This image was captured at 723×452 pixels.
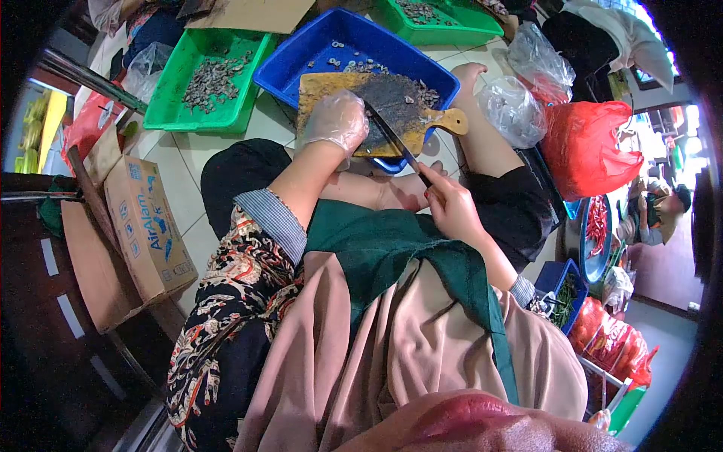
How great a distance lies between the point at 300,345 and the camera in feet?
0.451

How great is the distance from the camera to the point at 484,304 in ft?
0.615

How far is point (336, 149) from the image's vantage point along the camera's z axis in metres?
0.322

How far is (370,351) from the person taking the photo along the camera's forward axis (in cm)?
15.8

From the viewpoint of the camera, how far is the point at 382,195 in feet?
1.592

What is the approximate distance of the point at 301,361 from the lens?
129mm

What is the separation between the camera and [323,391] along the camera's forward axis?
0.384 feet

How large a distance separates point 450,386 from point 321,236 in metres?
0.306

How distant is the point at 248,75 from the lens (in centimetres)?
38.9

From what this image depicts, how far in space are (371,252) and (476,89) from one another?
2.164ft

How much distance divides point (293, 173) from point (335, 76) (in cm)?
24.0

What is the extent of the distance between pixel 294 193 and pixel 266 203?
1.58 inches

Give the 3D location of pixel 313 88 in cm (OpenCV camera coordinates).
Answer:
(-8.3, -26.3, 39.1)

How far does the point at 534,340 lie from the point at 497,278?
0.157 metres

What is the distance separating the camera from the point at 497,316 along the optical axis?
0.196 meters

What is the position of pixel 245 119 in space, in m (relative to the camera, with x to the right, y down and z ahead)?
(-0.276, -0.261, 0.490)

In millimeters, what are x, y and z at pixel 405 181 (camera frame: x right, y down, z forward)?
(111, -97, 514)

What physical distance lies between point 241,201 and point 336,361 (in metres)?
0.256
